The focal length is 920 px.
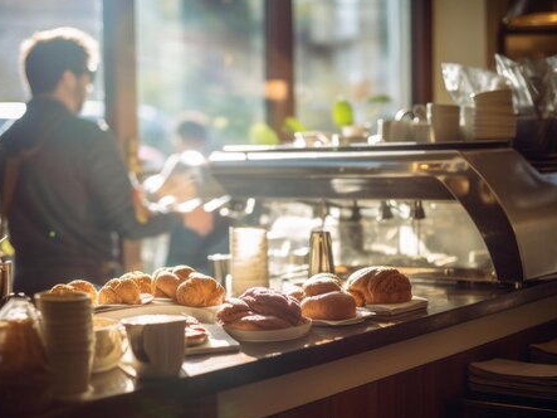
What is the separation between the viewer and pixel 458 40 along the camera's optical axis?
541 cm

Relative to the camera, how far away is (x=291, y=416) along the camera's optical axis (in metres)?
2.03

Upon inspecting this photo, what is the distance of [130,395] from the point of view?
1.60 metres

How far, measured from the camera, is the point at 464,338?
2.62m

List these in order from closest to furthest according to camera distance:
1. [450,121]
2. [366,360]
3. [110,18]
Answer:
[366,360], [450,121], [110,18]

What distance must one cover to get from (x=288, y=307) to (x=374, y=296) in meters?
0.37

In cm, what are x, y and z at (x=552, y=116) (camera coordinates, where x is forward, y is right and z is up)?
(322, 95, 32)

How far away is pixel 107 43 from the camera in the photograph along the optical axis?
4466mm

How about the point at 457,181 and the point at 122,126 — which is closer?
the point at 457,181

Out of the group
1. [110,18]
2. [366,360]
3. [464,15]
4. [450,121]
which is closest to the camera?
[366,360]

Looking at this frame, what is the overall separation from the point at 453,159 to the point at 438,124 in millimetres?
396

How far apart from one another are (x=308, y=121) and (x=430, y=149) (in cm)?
259

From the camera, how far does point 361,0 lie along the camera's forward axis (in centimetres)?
556

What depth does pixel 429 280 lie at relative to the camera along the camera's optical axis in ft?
9.61

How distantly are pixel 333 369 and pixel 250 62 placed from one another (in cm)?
323

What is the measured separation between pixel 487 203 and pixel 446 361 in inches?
18.1

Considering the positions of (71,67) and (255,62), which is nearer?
(71,67)

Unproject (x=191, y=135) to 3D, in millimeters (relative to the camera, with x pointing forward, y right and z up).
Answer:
(4622, -438, 371)

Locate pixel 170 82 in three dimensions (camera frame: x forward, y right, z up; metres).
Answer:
(4.75, -0.56, 0.66)

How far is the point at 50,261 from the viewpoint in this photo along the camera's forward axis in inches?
132

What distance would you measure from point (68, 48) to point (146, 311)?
59.9 inches

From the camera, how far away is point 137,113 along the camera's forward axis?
4542mm

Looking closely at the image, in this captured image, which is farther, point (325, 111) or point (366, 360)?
point (325, 111)
